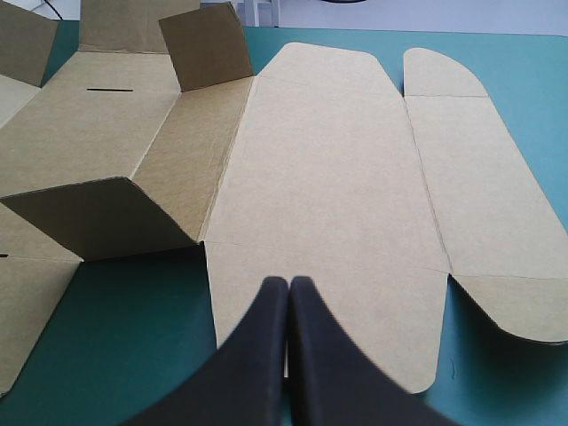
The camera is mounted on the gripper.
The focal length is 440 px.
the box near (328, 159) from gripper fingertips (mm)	293
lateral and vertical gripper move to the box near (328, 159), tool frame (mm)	40 right / 41 down
